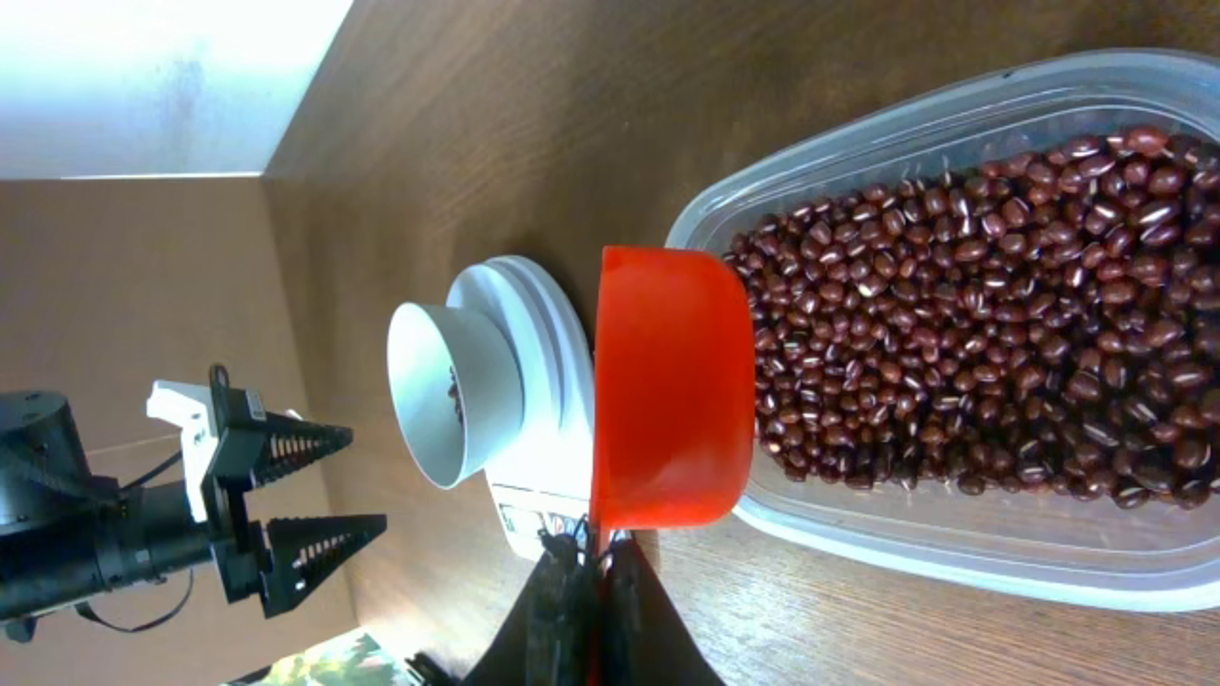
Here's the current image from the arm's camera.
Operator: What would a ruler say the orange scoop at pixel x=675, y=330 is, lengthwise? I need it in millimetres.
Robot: Around 50 mm, longest side.
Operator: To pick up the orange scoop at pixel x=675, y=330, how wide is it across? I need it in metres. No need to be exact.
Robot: Close to 0.03 m.
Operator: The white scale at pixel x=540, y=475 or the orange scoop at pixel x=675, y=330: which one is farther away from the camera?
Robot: The white scale is farther.
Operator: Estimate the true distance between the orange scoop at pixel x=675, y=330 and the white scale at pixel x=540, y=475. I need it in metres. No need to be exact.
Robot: Best guess: 0.33 m.
